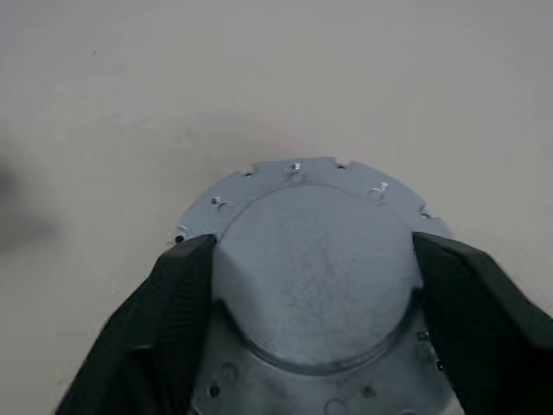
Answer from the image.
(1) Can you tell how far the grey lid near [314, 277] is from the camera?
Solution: Depth: 9.0 centimetres.
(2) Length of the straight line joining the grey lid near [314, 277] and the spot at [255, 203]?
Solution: About 2.9 centimetres apart.
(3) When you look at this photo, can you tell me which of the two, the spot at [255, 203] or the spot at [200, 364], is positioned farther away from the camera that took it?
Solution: The spot at [255, 203] is deeper.
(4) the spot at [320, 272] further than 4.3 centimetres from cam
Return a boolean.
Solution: True
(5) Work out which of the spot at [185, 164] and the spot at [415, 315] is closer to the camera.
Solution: Pretty sure it's the spot at [415, 315].
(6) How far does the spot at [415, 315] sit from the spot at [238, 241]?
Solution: 5.0 centimetres or so.
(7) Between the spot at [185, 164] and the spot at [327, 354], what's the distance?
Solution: approx 12.8 centimetres
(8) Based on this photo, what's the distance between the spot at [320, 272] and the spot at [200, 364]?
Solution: Just about 3.7 centimetres.
